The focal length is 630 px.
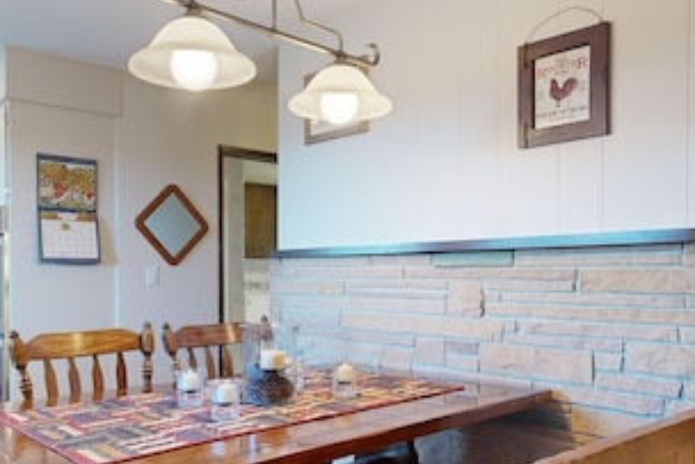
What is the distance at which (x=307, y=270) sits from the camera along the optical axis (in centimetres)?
319

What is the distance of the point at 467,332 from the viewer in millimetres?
2544

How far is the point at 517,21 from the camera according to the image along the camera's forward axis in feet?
8.41

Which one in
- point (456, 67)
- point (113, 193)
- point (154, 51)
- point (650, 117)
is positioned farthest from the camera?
point (113, 193)

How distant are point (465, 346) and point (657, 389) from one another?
25.9 inches

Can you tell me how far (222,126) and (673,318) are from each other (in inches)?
117

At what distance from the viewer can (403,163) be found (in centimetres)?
285

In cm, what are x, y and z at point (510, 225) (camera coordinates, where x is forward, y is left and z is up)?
(251, -59, 1)

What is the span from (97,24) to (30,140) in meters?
0.75

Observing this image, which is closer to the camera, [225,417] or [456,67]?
[225,417]

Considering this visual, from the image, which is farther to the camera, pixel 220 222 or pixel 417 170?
pixel 220 222

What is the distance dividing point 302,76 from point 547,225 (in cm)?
147

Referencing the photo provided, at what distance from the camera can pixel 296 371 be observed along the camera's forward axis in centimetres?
194

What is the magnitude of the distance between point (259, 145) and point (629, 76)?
2619 millimetres

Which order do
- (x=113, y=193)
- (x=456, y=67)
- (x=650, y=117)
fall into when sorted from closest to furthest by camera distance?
(x=650, y=117) → (x=456, y=67) → (x=113, y=193)

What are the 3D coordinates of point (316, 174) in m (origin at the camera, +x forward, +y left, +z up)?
(3.19, 0.18, 0.28)

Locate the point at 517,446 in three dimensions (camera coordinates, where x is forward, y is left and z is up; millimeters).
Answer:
(2414, -610, -803)

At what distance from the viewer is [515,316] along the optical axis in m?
2.43

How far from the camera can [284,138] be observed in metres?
3.37

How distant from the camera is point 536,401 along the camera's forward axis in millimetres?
2181

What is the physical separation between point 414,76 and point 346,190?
1.93 ft

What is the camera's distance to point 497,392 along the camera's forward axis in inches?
86.1

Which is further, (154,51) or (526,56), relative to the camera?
(526,56)
